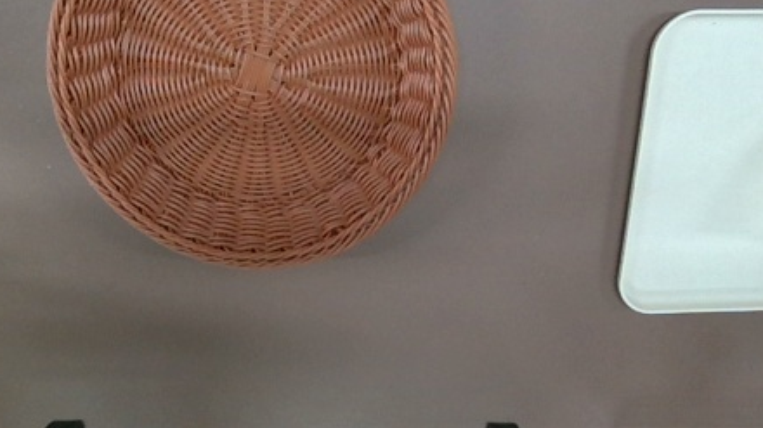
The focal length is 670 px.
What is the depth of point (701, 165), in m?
0.572
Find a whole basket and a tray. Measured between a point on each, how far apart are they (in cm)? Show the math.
Whole basket: pixel (254, 44), depth ≈ 51.4 cm
Tray: pixel (736, 77), depth ≈ 54.7 cm
Gap in the image plane ≈ 39.0 cm
Depth gap = 54.7 - 51.4 = 3.3 cm
Straight-line distance = √(gap in the image plane² + depth gap²) = √(39.0² + 3.3²) = 39.1 cm
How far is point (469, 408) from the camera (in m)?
0.650
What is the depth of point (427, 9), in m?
0.468
